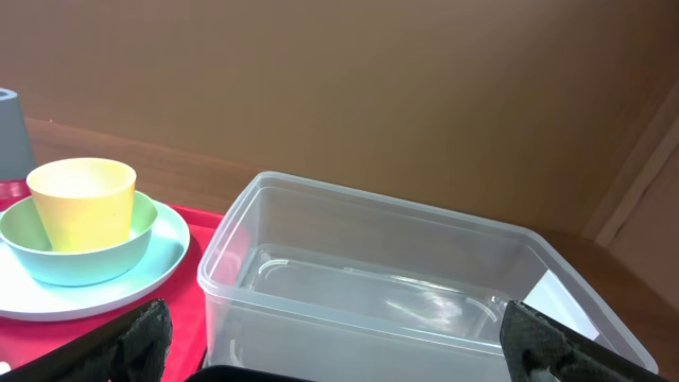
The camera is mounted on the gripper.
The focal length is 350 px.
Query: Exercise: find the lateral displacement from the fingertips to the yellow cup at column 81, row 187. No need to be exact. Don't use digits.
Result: twenty-three centimetres left
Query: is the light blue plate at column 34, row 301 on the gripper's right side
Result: no
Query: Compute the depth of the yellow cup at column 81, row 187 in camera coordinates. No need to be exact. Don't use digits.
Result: thirty centimetres
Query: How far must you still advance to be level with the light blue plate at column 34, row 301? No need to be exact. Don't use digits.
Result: fourteen centimetres
